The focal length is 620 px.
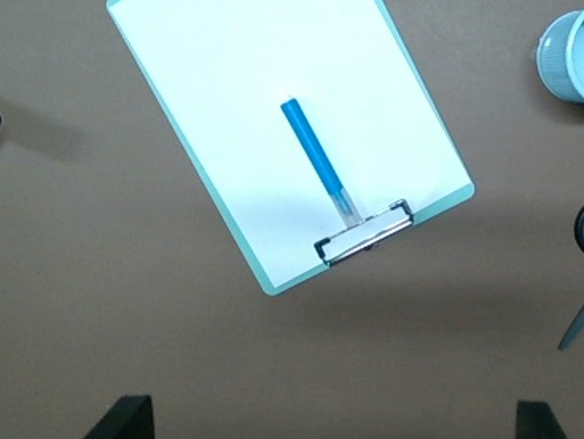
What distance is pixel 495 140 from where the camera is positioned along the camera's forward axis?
1.778 feet

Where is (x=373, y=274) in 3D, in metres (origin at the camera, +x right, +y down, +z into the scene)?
(0.078, 0.052, 0.582)

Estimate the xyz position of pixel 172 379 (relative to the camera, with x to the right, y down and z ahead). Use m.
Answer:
(-0.114, 0.156, 0.632)

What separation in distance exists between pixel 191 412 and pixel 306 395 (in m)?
0.116

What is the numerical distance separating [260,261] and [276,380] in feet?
0.396

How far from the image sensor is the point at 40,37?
58.8cm

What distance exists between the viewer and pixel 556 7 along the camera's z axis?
1.679 ft

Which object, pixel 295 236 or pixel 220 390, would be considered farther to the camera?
pixel 220 390

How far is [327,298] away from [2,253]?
1.029 feet

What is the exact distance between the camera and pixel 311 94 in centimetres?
55.9

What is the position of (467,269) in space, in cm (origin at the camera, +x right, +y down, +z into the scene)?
(16.5, 4.7, 56.8)

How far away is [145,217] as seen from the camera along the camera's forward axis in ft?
1.986

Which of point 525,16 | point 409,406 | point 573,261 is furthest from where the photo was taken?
point 409,406

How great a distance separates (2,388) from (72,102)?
0.295 meters

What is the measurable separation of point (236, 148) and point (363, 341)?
219mm

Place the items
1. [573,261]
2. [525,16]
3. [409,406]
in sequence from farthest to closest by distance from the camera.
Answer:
[409,406], [573,261], [525,16]

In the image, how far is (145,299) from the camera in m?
0.621

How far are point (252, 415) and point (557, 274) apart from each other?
12.92 inches

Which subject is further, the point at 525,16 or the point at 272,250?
the point at 272,250

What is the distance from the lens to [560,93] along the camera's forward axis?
500 millimetres

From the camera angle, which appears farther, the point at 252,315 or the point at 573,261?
the point at 252,315

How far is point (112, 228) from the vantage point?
612mm

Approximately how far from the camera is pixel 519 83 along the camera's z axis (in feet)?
1.736
